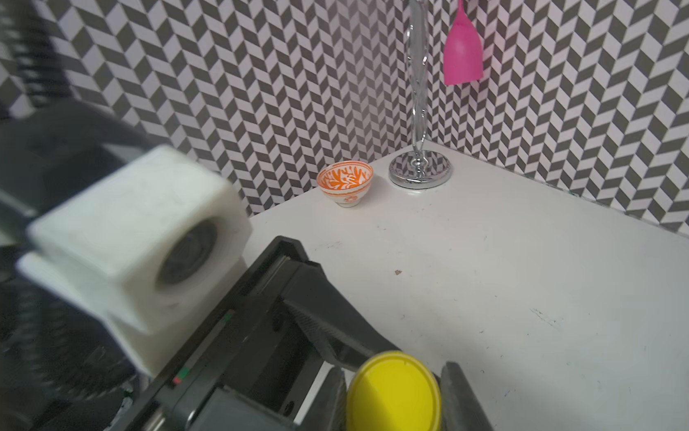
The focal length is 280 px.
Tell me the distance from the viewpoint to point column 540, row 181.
I'd say 21.4 in.
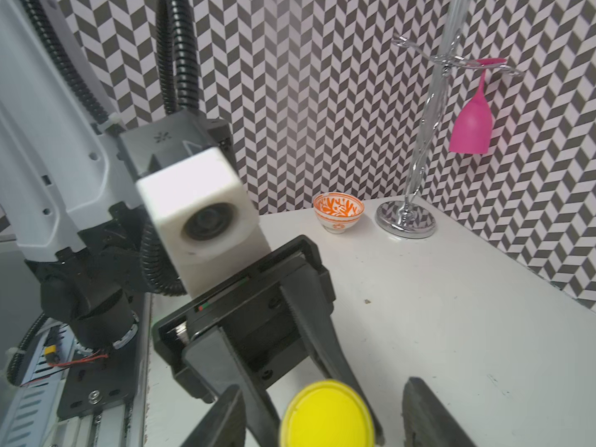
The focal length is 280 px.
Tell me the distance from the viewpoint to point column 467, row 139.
I'd say 23.9 in.
